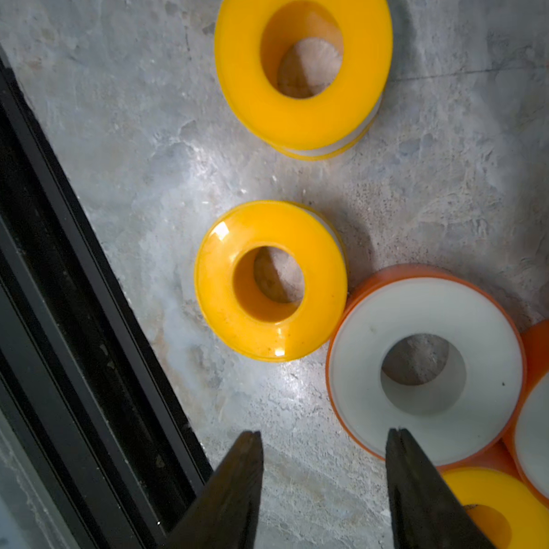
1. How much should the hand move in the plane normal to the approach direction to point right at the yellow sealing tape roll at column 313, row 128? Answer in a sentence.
The gripper should go 0.002 m to the left and 0.081 m up.
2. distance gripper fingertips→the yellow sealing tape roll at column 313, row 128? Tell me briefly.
Estimated at 0.095 m.
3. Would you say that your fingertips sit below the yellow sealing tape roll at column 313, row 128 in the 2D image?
Yes.
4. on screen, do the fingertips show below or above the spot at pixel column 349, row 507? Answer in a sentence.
The fingertips appear above the spot at pixel column 349, row 507 in the image.
